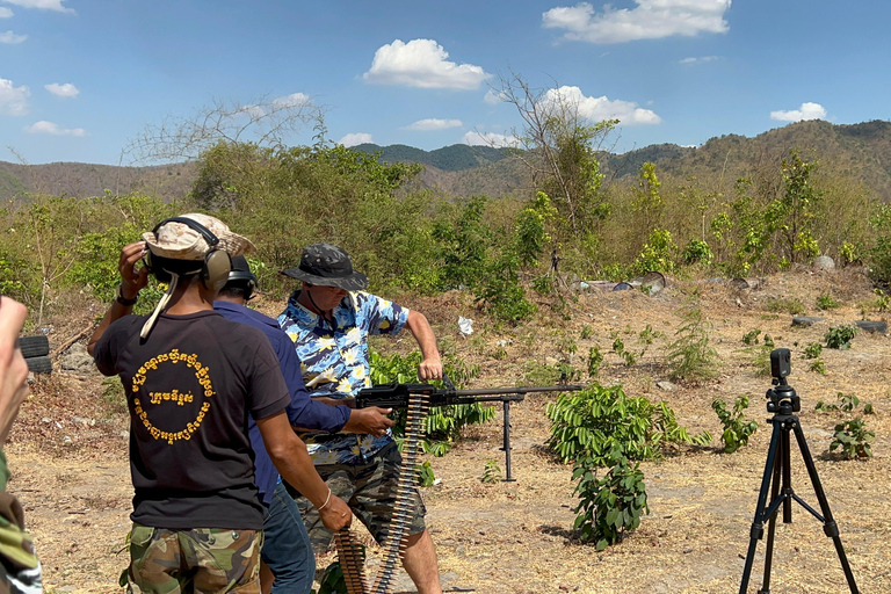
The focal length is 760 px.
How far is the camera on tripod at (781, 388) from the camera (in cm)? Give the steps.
Opposite edges: (779, 347), (784, 415)
Real size: about 30.6 cm
Apparent size = sqrt((784 - 779)^2 + (415 - 347)^2) = 68 px
Depth = focal length * real size / apparent size = 760 * 30.6 / 68 = 342.0 cm
